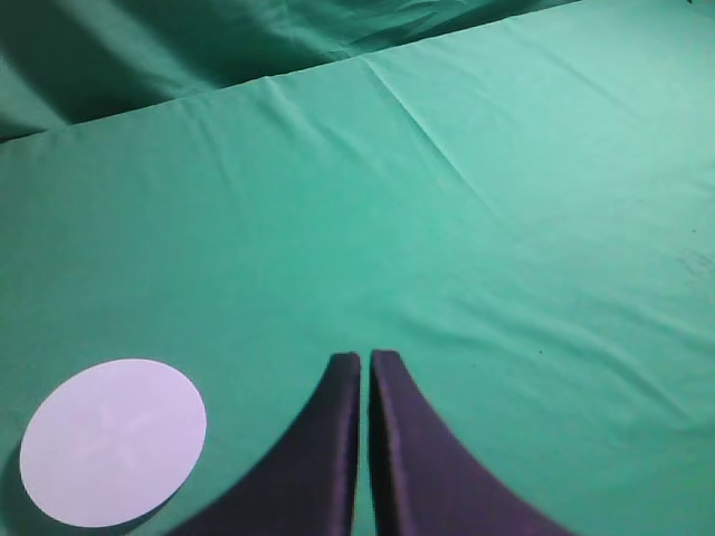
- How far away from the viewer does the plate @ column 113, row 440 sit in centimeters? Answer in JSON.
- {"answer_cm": 37.6}
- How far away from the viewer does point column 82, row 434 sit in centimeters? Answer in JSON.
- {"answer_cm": 37.7}
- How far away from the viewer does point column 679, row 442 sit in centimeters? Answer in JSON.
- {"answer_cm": 37.2}
